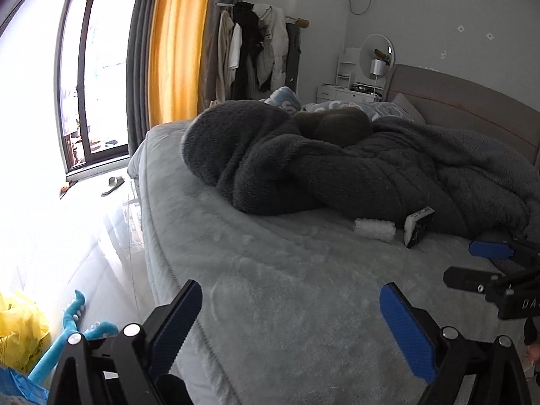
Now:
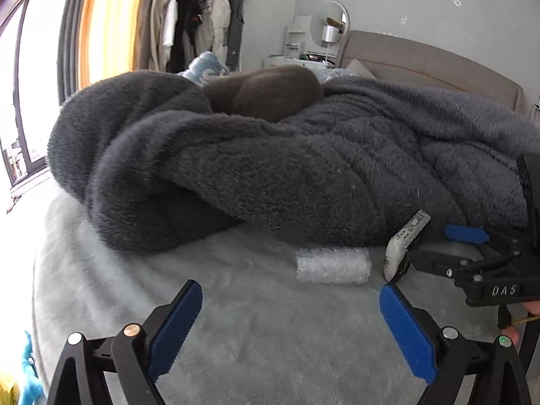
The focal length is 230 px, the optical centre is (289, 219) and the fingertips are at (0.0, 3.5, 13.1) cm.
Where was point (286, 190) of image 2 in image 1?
[352, 184]
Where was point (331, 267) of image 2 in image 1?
[373, 227]
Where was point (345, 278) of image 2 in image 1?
[380, 234]
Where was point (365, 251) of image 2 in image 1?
[392, 223]
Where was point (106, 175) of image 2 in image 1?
[257, 161]
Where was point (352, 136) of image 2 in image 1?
[389, 160]
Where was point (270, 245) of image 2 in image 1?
[338, 220]
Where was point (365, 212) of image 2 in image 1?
[394, 203]
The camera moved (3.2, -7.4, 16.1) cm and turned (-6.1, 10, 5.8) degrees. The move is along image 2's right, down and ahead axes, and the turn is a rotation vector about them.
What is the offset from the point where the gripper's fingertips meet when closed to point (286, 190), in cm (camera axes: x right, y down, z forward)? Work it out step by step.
In image 1: (352, 184)
Lens distortion: too large to triangulate
Estimated depth ≈ 18.4 cm
Right of the camera = (x - centre x) * depth / focal length = (286 - 289) * 18.4 / 230 = -0.2 cm
Down from the camera = (y - centre y) * depth / focal length = (190 - 219) * 18.4 / 230 = -2.3 cm
From the fingertips = (right, down, depth) - fingertips = (-0.2, -2.3, 18.4) - (0.0, 3.5, 13.1) = (-0.2, -5.8, 5.3) cm
Between the fingers? no
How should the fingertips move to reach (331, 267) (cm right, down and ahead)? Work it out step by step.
In image 1: (373, 227)
Lens distortion: small
With the camera's turn undone = (373, 227) rotated by (6.1, -10, -5.8) degrees = (329, 196)
Disparity in y = 196 - 267 = -71 px
Pixels from centre = 196 - 219 = -23 px
Depth = (focal length * move down - pixels from centre * move ahead) / disparity = (230 * (-7.4) - (-23) * 16.1) / (-71) = (-1702 - (-370.3)) / (-71) = -1331.7 / (-71) = 18.8 cm
Right of the camera = (x - centre x) * depth / focal length = (331 - 289) * 18.8 / 230 = 3.4 cm
Down from the camera = (y - centre y) * depth / focal length = (267 - 219) * 18.8 / 230 = 3.9 cm
From the fingertips = (right, down, depth) - fingertips = (3.4, 3.9, 18.8) - (0.0, 3.5, 13.1) = (3.4, 0.4, 5.7) cm
Between the fingers? no
